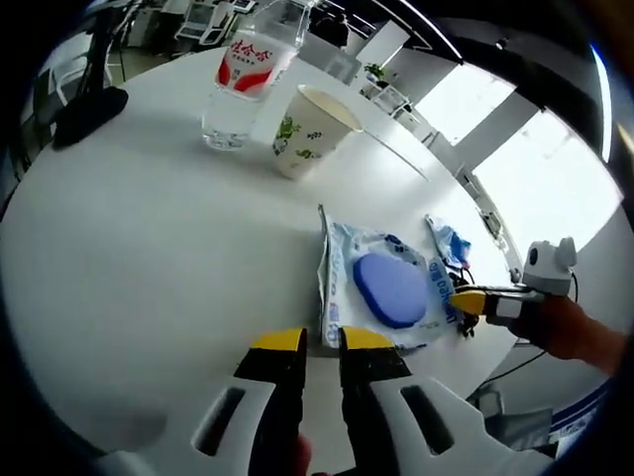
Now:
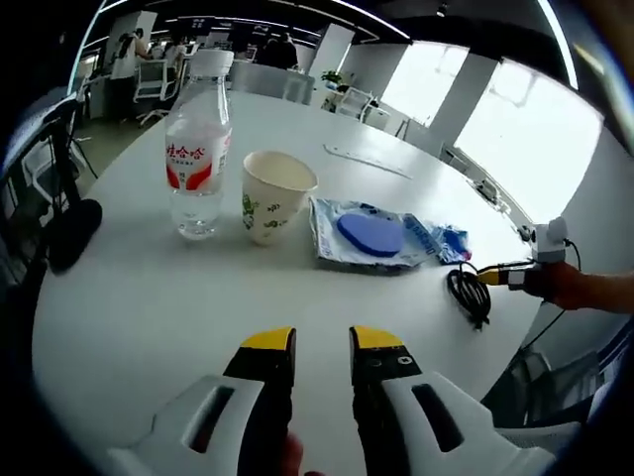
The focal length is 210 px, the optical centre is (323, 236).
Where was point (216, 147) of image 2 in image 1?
[282, 58]
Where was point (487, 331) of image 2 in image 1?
[471, 343]
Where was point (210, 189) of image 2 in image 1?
[258, 96]
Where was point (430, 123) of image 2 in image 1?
[456, 143]
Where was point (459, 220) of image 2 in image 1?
[463, 234]
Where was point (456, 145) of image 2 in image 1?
[474, 172]
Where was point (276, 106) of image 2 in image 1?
[317, 75]
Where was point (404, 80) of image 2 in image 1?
[444, 96]
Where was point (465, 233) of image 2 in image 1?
[468, 244]
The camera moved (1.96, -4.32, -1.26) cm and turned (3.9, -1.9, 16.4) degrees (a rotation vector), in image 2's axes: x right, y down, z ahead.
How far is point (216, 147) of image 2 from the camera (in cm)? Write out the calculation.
In image 1: (282, 58)
Lens distortion: too large to triangulate
Depth ≈ 13.3 cm
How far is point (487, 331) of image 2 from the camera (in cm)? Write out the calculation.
In image 1: (471, 343)
Lens distortion: too large to triangulate
Depth ≈ 24.4 cm
